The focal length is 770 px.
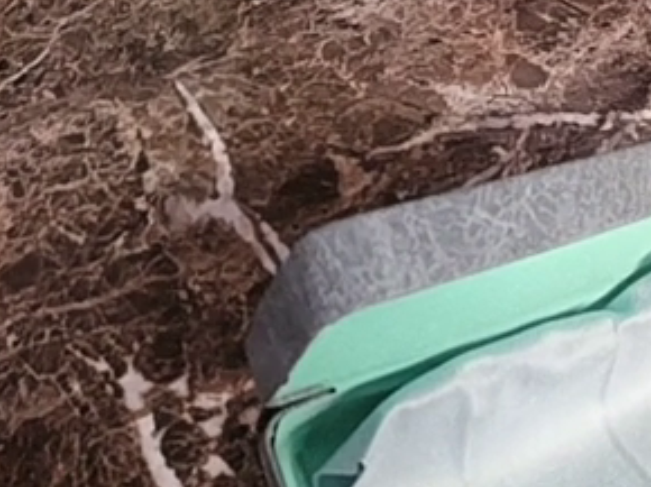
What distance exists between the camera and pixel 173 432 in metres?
0.19

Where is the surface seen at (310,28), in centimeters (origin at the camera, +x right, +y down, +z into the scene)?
(-0.5, -7.4, 25.7)

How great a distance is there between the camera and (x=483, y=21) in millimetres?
277

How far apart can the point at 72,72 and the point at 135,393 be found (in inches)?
4.09

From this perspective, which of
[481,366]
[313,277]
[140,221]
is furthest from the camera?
[140,221]

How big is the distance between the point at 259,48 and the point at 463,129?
0.07m

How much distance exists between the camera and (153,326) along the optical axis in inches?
7.94

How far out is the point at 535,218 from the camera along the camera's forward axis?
0.14m

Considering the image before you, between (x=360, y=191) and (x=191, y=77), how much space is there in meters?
0.06

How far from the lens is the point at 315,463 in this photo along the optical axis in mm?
182

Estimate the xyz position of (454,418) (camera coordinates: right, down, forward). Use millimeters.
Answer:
(32, 43, 186)

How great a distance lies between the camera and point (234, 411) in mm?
197

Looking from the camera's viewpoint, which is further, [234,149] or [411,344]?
[234,149]

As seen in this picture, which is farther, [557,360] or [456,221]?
[557,360]

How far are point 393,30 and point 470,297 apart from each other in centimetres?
14.6

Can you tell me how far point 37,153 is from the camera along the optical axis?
21.5 centimetres

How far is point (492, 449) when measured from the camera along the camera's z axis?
0.650ft

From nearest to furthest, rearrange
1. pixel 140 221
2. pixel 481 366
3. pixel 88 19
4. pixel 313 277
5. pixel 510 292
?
1. pixel 313 277
2. pixel 510 292
3. pixel 481 366
4. pixel 140 221
5. pixel 88 19

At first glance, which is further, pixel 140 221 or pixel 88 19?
pixel 88 19

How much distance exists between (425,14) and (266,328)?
0.16m

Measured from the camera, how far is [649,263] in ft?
0.71

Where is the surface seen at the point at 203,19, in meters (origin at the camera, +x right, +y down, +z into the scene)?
(-0.041, -0.075, 0.249)

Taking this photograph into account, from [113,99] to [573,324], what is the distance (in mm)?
150
